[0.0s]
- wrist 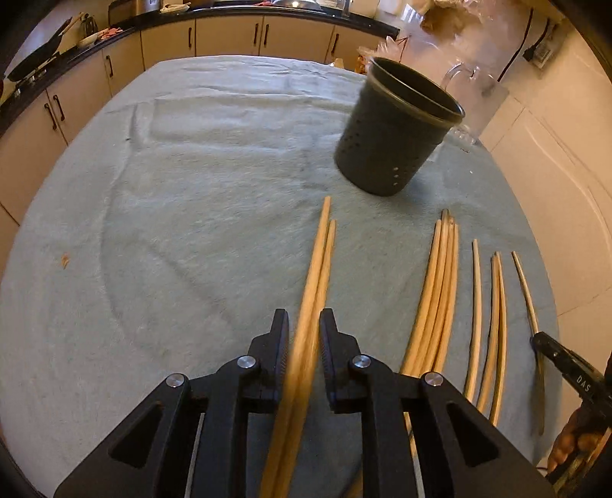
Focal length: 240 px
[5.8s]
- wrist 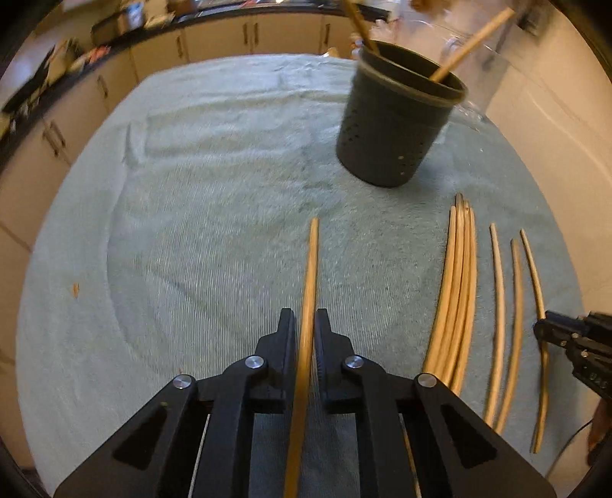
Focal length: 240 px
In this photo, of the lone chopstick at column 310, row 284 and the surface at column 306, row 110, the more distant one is the surface at column 306, row 110.
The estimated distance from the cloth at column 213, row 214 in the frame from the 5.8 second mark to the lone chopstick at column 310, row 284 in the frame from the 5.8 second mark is 79 millimeters.
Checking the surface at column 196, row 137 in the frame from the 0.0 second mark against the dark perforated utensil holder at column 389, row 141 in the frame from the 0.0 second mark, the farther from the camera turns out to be the surface at column 196, row 137 in the frame from the 0.0 second mark.
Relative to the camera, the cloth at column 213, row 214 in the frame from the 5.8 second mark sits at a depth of 147 millimeters.
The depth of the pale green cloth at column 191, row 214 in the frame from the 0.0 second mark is 147 millimeters.
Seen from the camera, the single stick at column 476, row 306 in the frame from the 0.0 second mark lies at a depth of 157 millimeters.
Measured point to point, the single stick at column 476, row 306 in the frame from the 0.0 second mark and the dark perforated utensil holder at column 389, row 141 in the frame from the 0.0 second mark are 152 millimeters apart.
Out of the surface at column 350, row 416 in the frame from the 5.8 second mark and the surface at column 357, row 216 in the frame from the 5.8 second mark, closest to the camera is the surface at column 350, row 416 in the frame from the 5.8 second mark.
